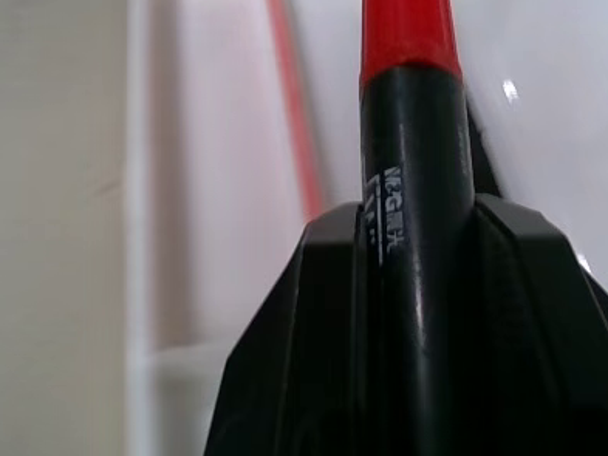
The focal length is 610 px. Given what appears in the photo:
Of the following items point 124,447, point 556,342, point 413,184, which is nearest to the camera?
point 556,342

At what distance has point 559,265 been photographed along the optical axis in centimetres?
6.9

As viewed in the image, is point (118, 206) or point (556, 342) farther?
point (118, 206)

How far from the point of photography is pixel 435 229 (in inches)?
3.26

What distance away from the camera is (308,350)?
0.213 feet

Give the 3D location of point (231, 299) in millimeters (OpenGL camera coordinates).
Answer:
(-17, -17, -153)

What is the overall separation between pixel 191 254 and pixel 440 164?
86 millimetres

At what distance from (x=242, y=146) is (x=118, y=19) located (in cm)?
5.8

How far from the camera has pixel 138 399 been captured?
0.454ft

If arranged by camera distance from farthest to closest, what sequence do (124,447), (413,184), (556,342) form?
(124,447)
(413,184)
(556,342)

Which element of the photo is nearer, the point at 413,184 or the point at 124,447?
the point at 413,184

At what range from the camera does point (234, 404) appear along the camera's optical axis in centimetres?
6.3

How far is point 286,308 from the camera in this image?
7.1cm

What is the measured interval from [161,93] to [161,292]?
0.203ft

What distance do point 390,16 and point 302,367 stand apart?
72 millimetres

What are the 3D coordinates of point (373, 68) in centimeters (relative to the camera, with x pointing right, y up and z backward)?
(1.2, 2.8, -10.6)

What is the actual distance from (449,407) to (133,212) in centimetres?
11.4

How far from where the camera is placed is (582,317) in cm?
6.4

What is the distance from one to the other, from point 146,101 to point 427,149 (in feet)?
0.356

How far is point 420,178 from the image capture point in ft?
0.290

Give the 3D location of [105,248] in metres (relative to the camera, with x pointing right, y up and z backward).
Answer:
(-0.049, -0.005, -0.157)

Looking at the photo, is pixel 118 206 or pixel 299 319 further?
pixel 118 206

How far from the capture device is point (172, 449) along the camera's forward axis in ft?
0.438
